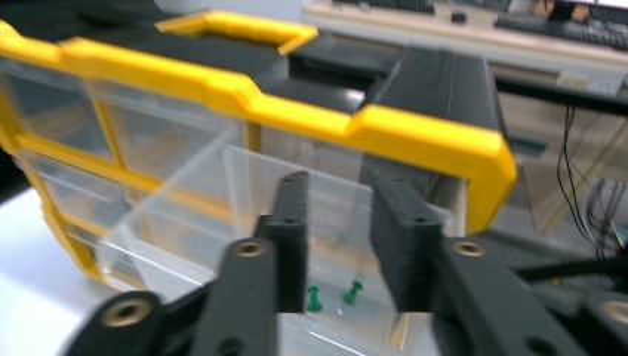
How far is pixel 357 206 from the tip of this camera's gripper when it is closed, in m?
0.046

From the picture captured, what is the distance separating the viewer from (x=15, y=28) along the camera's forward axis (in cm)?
22.7

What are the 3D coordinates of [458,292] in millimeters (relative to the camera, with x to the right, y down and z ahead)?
(29, 23, 64)

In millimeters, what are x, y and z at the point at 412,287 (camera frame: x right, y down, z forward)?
(26, 28, 83)

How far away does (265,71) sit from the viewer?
0.185 meters

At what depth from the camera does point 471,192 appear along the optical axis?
145mm

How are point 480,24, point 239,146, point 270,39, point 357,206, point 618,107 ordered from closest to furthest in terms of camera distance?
point 357,206 < point 239,146 < point 270,39 < point 618,107 < point 480,24

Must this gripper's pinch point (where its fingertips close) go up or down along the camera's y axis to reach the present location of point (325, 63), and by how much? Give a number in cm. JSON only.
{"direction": "up", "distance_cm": 8.1}

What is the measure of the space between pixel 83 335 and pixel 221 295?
0.023m

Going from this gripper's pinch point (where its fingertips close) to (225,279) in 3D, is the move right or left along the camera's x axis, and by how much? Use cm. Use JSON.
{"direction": "left", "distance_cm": 2.6}

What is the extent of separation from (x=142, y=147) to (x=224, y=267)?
207 mm

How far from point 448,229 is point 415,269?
2.30 inches

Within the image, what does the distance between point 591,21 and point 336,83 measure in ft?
5.586

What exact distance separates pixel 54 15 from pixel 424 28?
3.782 ft

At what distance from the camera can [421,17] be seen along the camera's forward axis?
129.0 centimetres

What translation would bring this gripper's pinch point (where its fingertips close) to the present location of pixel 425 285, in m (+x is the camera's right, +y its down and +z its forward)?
(0.020, 0.021, -0.030)

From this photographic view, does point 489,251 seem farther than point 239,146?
No

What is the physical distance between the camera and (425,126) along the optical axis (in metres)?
0.145

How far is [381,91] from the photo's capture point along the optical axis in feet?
0.567

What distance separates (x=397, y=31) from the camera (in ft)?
3.859

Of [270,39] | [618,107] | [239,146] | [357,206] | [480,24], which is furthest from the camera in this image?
[480,24]

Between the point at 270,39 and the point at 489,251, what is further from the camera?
the point at 270,39

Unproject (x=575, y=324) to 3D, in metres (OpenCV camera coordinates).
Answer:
(0.050, 0.028, 0.061)

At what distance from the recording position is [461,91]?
182mm

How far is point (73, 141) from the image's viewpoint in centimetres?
27.1

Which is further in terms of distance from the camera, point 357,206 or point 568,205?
point 568,205

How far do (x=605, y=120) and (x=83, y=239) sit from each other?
1541 mm
